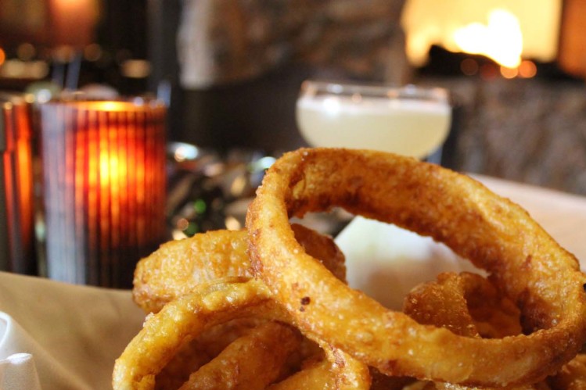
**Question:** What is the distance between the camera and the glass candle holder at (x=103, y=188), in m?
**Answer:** approx. 0.487 m

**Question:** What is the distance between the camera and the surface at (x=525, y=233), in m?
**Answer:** approx. 0.380 m

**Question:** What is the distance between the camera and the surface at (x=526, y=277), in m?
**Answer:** approx. 0.377 m

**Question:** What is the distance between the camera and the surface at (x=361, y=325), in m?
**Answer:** approx. 0.311 m

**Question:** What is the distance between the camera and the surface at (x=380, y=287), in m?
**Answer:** approx. 0.418 m

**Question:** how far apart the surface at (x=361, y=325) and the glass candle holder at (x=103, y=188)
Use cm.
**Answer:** approx. 22.0 cm

